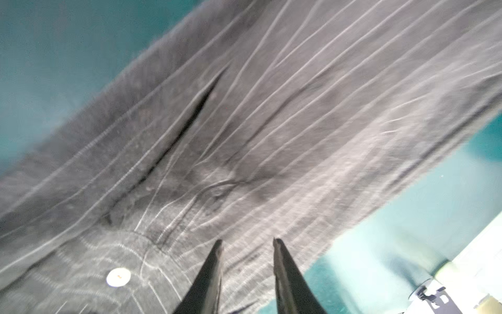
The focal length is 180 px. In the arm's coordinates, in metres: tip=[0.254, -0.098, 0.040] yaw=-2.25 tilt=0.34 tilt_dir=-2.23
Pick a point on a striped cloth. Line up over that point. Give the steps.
Striped cloth: at (288, 108)
Spot straight below the gripper: (230, 208)
Error right in the image ≈ 0.038 m
Error up in the image ≈ 0.063 m
Image right, in the arm's axes = (cos(yaw), sin(yaw)) = (cos(-2.25), sin(-2.25)) = (-0.628, -0.778)
Image up, in the arm's axes = (-sin(yaw), cos(yaw)) = (0.778, -0.628)
Move = error right × image right + error up × image up = 0.038 × (-0.628, -0.778) + 0.063 × (0.778, -0.628) = (0.025, -0.069) m
Goal = tip + move = (0.254, -0.098) + (0.025, -0.069) = (0.279, -0.167) m
Distance to move = √(0.025² + (-0.069)²) = 0.073 m
Lined up already (within 0.02 m)? 0.073 ≥ 0.02, so no
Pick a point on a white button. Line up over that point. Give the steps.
White button: at (119, 276)
Spot straight below the gripper: (230, 208)
Error right in the image ≈ -0.076 m
Error up in the image ≈ -0.033 m
Image right, in the arm's axes = (cos(yaw), sin(yaw)) = (cos(-2.25), sin(-2.25)) = (-0.628, -0.778)
Image up, in the arm's axes = (-sin(yaw), cos(yaw)) = (0.778, -0.628)
Move = error right × image right + error up × image up = -0.076 × (-0.628, -0.778) + (-0.033) × (0.778, -0.628) = (0.022, 0.080) m
Goal = tip + move = (0.254, -0.098) + (0.022, 0.080) = (0.276, -0.018) m
Distance to move = √(0.022² + 0.080²) = 0.083 m
Lined up already (within 0.02 m)? 0.083 ≥ 0.02, so no
